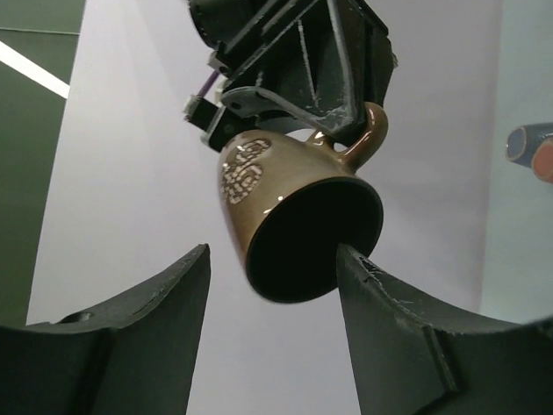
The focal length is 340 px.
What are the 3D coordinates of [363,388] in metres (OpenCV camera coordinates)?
(0.027, 0.055, 0.103)

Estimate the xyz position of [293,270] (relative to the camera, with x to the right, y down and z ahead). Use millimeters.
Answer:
(9, 32, 172)

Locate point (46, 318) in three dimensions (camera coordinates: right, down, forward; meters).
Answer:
(-0.468, 0.225, 0.690)

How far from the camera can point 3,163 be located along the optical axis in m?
1.030

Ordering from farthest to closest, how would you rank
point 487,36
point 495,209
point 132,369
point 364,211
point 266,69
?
1. point 487,36
2. point 495,209
3. point 266,69
4. point 364,211
5. point 132,369

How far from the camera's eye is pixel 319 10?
177mm

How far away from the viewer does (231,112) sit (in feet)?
0.896

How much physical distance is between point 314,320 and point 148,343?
62.8cm

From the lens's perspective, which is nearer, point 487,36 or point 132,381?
point 132,381

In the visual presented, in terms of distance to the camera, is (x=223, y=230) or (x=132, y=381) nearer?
(x=132, y=381)

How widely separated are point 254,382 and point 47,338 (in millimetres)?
701

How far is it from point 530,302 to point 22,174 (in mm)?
1268

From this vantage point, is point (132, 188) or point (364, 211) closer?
point (364, 211)

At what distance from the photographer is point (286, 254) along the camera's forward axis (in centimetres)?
17.5

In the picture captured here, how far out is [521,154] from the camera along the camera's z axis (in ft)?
1.368

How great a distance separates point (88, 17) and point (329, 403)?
0.946m

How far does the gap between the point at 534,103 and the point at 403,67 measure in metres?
0.247

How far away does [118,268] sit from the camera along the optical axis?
27.26 inches

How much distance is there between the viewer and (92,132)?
71.9 centimetres

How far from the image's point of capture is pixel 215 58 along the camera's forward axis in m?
0.224

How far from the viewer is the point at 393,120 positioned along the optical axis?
0.689 meters

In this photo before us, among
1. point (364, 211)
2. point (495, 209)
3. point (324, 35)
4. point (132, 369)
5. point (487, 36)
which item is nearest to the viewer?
point (132, 369)

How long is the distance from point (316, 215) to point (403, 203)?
0.546 meters
